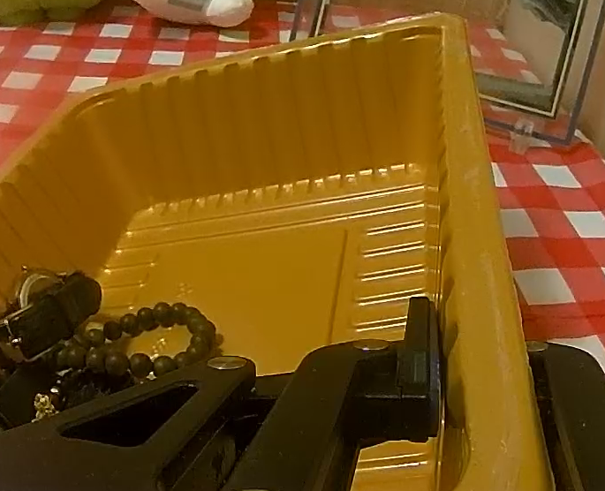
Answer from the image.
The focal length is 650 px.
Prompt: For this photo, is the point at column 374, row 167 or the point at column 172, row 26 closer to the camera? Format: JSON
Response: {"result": "point at column 374, row 167"}

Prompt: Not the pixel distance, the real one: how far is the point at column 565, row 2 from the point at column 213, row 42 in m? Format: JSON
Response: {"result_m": 0.289}

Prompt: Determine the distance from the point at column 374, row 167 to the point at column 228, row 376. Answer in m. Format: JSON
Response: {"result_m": 0.204}

